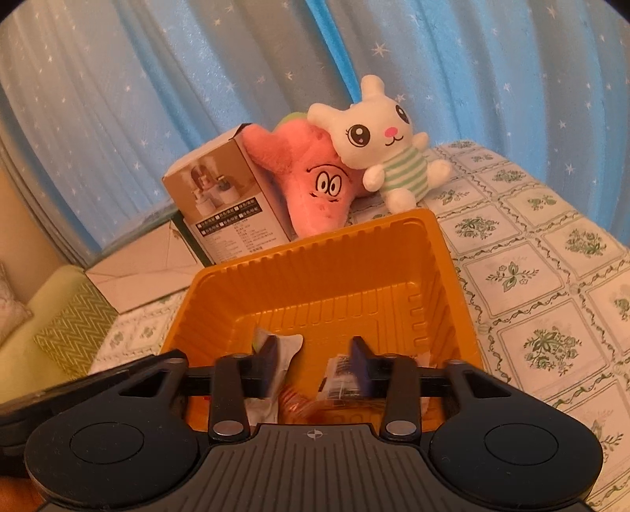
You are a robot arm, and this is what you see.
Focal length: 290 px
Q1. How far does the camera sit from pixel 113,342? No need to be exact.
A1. 0.45 metres

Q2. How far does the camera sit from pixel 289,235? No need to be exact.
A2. 0.46 metres

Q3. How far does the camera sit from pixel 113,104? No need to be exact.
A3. 0.59 metres

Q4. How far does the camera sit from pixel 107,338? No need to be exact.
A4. 0.48 metres

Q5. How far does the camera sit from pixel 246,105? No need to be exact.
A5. 0.59 metres

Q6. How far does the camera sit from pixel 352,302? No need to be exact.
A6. 0.30 metres

